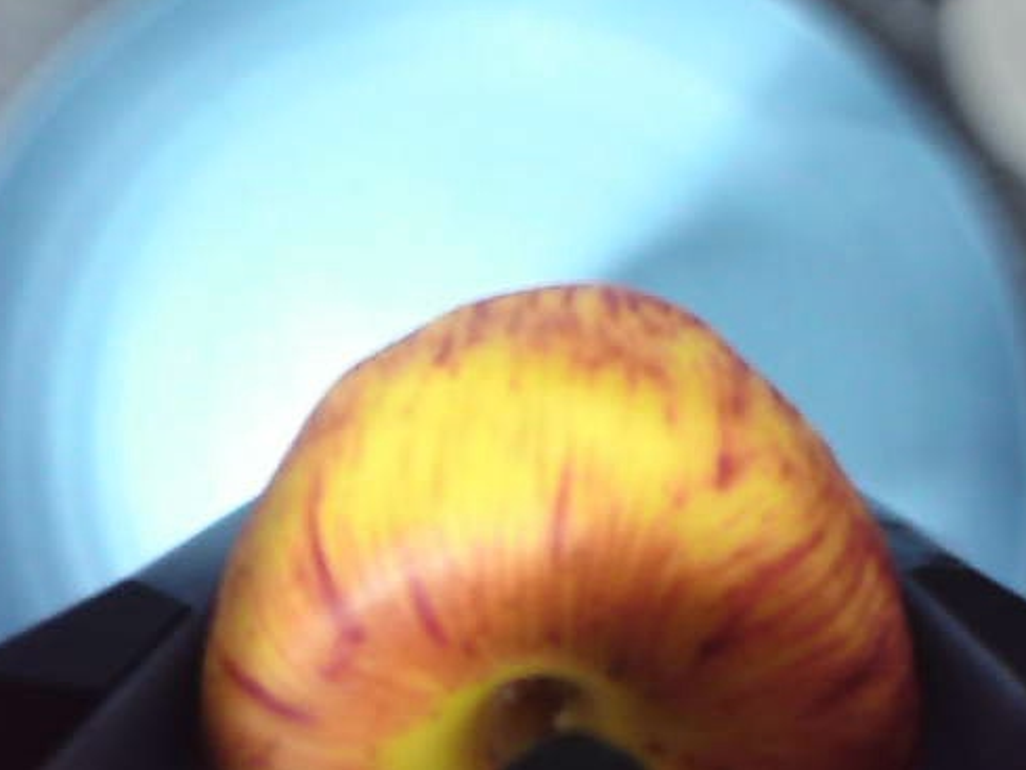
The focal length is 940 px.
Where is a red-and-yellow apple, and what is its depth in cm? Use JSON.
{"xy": [565, 439], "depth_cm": 8.2}
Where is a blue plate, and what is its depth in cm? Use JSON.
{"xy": [355, 229], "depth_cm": 18.5}
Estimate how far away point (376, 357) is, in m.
0.097
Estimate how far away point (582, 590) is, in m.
0.079
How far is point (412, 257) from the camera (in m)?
0.184
